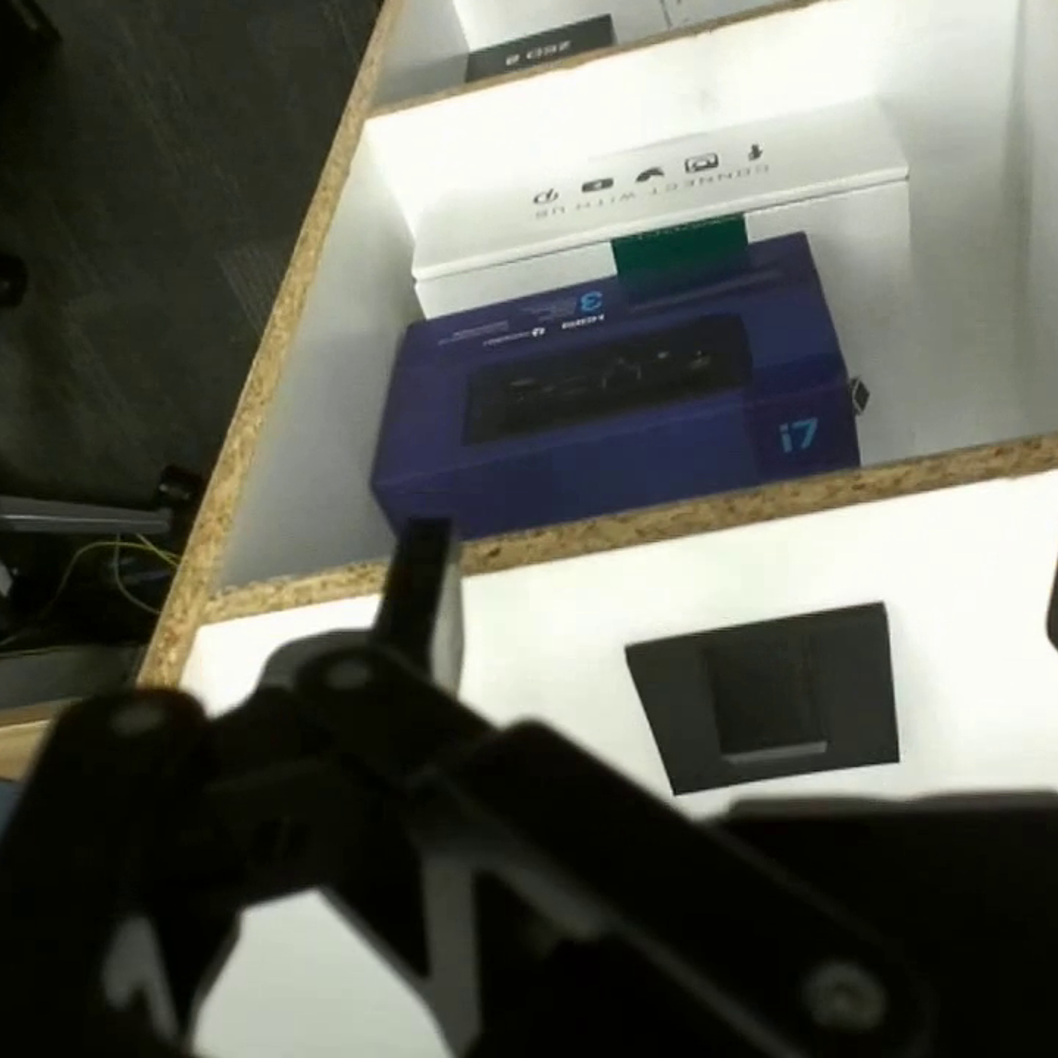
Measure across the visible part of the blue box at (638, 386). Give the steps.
Real size ≈ 17.4 cm
Opposite edges: (379, 438), (838, 347)
Size in the image = √((838 - 379)² + (438 - 347)²) = 468 px
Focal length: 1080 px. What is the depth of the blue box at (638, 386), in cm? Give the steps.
Distance = focal length × real size / size in the image = 1080 × 17.4 / 468 = 40.2 cm
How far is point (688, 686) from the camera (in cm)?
28.2
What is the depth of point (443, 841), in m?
0.091
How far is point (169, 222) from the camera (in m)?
1.343
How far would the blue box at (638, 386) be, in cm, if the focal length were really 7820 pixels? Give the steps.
Distance = focal length × real size / size in the image = 7820 × 17.4 / 468 = 290.7 cm
